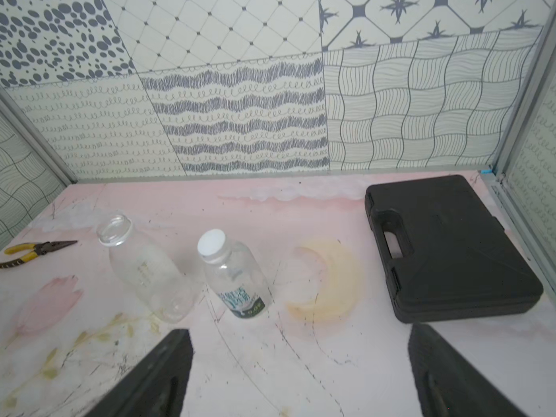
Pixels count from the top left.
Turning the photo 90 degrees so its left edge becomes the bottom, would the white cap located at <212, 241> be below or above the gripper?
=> below
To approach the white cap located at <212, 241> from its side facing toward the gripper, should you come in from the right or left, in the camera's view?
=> right
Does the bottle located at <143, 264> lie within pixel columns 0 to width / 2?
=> yes
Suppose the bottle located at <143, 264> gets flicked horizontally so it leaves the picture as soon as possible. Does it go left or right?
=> left
